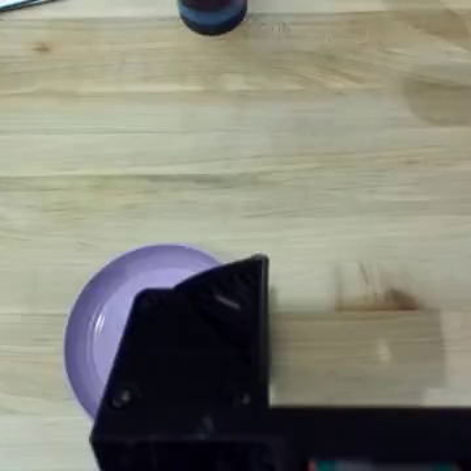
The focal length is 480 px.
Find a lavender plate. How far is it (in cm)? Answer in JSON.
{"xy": [157, 266], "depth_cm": 45.8}
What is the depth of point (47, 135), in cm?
50.8
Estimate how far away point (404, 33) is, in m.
0.526
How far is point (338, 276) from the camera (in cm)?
46.0
